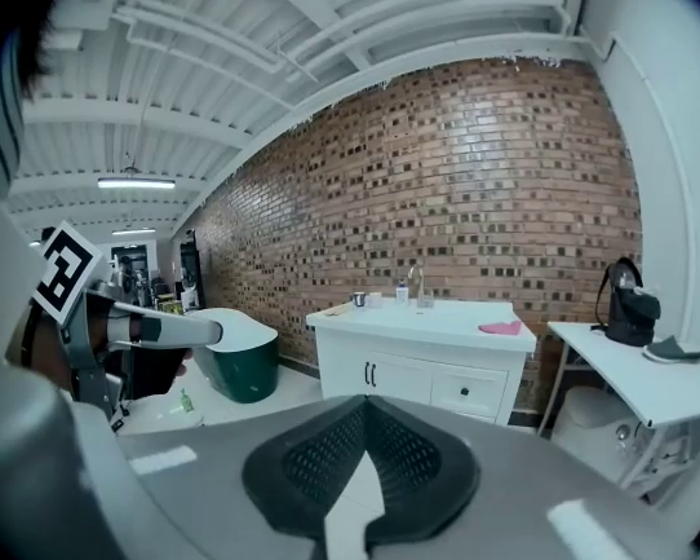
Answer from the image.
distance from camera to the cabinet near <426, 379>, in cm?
Measured from the camera, the cabinet near <426, 379> is 71.0 cm away.
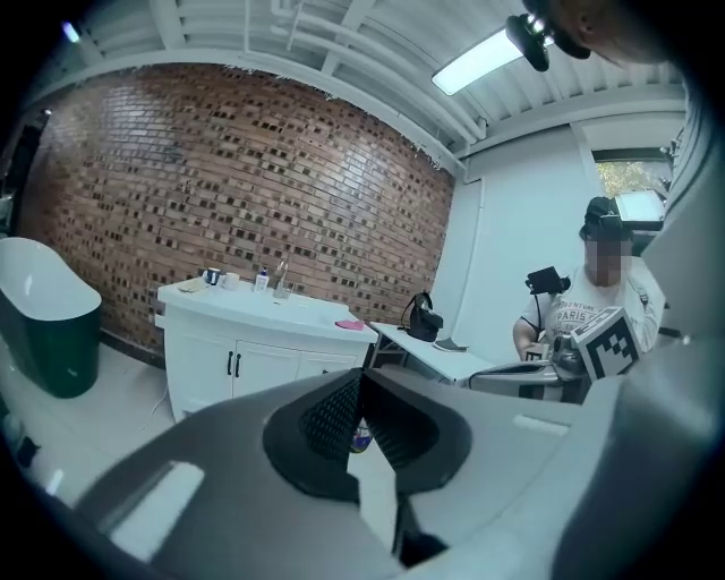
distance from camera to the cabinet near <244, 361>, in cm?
Measured from the camera, the cabinet near <244, 361> is 64.0 cm away.
